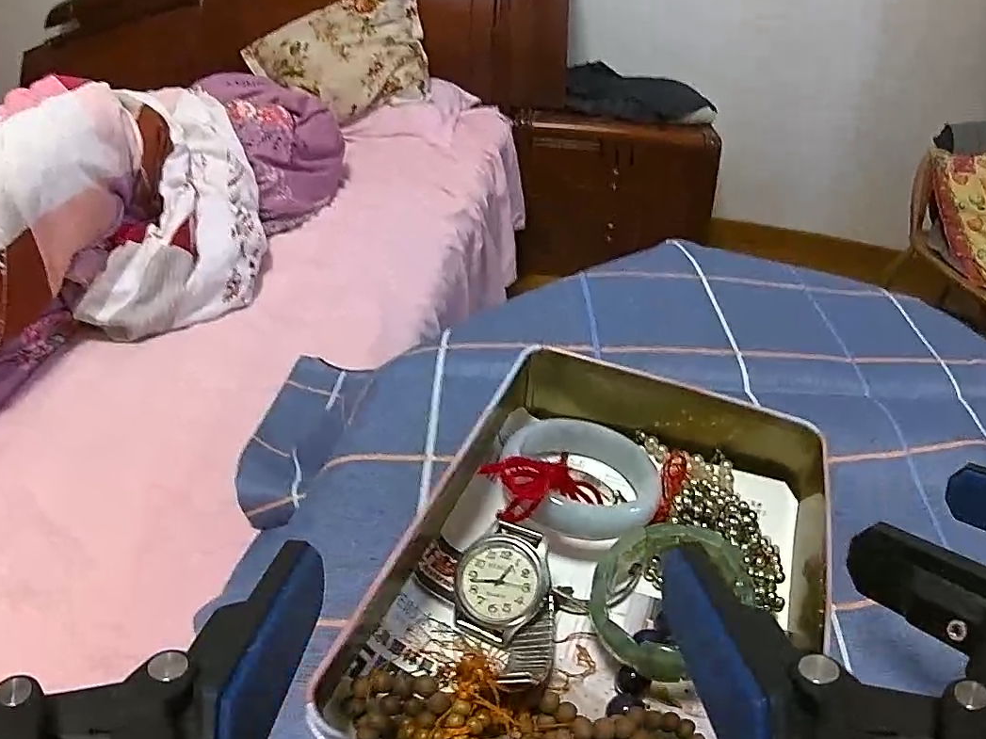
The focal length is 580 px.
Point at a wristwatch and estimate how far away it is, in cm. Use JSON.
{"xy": [502, 583], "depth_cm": 20.3}
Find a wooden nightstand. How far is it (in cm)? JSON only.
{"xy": [612, 188], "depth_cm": 141.0}
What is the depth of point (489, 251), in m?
1.021
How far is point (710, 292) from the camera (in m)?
0.391
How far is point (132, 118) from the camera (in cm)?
66.1
